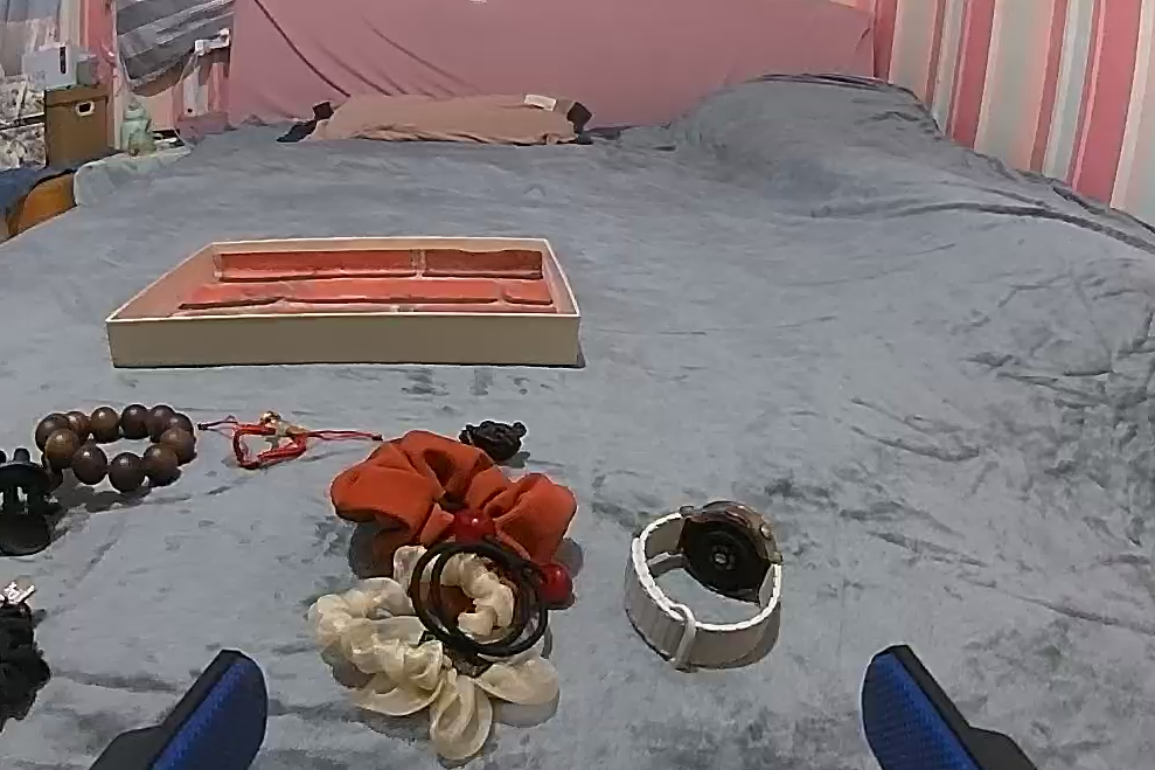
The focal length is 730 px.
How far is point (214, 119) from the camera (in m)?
1.900
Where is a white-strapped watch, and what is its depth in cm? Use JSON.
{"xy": [723, 546], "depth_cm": 29.7}
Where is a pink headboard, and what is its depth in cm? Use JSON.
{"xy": [632, 44], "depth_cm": 185.9}
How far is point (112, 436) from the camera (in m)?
0.356
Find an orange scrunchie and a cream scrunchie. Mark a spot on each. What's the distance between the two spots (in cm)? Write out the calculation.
Orange scrunchie: at (412, 477), depth: about 28.1 cm
Cream scrunchie: at (367, 630), depth: about 21.6 cm
Gap across the image: about 4.6 cm
Depth gap = 28.1 - 21.6 = 6.5 cm
Straight-line distance = sqrt(gap across the image^2 + depth gap^2) = sqrt(4.6^2 + 6.5^2) = 8.0 cm
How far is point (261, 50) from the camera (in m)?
1.797
